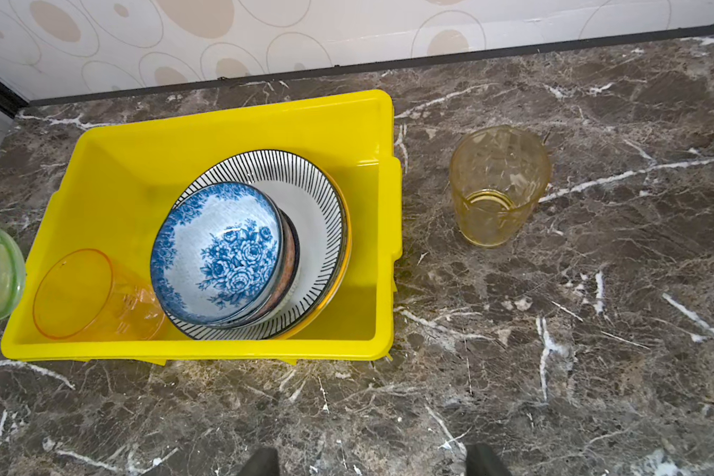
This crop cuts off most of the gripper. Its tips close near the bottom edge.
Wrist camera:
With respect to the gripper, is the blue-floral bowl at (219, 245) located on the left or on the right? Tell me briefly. The answer is left.
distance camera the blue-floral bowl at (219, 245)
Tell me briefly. Approximately 13.5 in.
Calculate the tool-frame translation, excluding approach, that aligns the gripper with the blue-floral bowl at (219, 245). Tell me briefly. Shift 5.6 in left and 2.2 in down.
